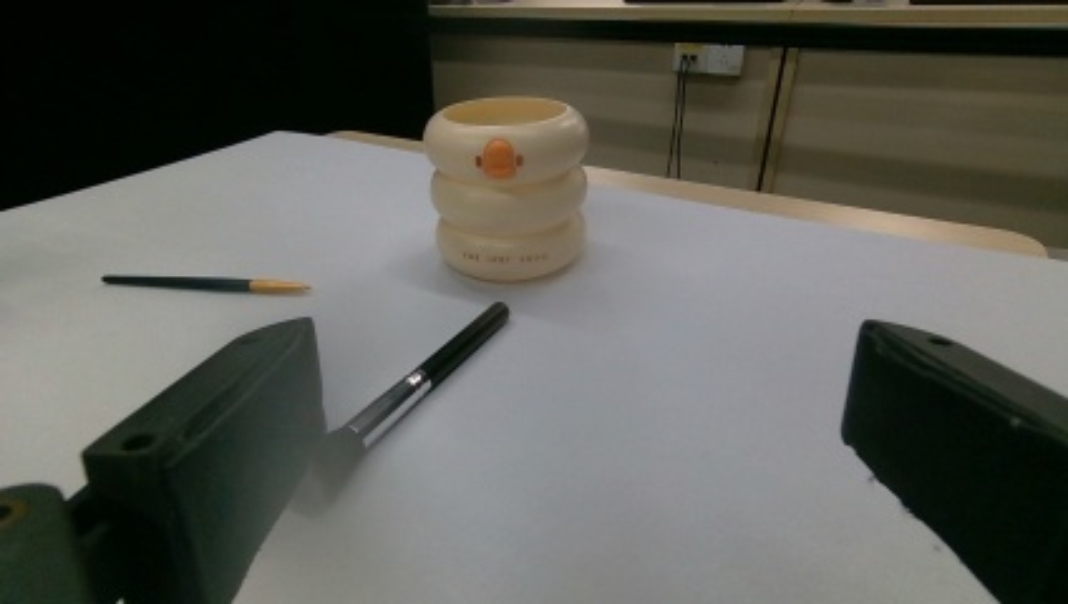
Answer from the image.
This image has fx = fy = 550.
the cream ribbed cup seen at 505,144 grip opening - 9.6 centimetres.
